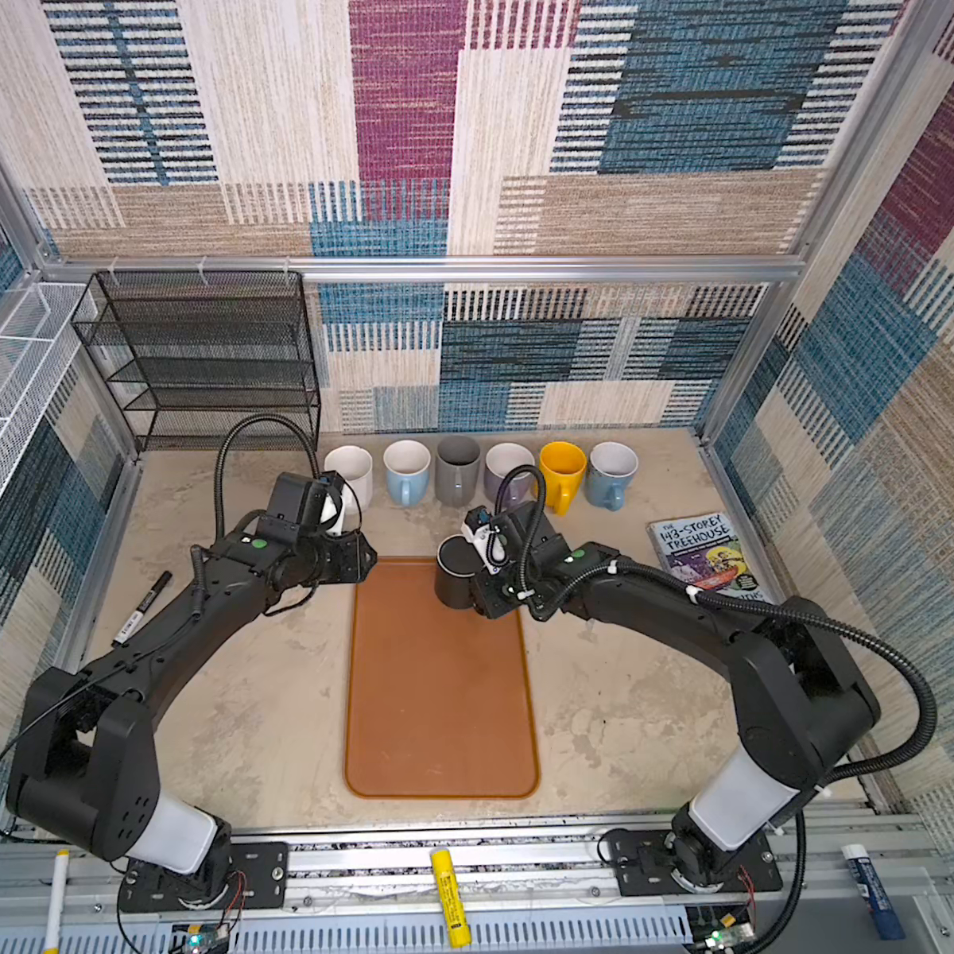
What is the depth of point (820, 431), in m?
0.952
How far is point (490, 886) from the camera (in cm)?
74.6
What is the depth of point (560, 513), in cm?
105.5
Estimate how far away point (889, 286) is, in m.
0.806
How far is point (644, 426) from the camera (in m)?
1.273
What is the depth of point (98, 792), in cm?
42.9
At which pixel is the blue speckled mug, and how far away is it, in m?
(612, 468), 1.053 m
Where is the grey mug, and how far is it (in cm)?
(458, 456), 105.5 cm
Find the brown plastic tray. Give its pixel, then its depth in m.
(424, 723), 0.868 m
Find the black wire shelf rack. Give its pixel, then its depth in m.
(167, 334), 1.068 m
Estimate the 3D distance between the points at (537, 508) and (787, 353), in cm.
63.2
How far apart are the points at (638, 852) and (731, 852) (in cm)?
14.8
